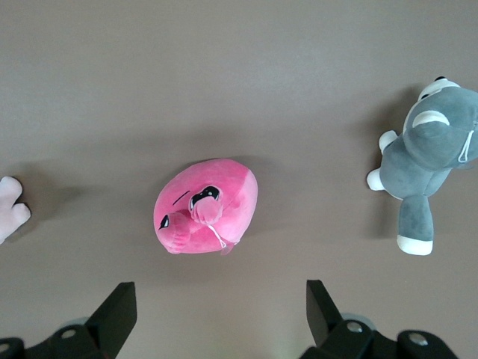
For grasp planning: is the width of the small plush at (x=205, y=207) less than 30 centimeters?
yes

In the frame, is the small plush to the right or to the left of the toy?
left

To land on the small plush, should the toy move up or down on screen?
down

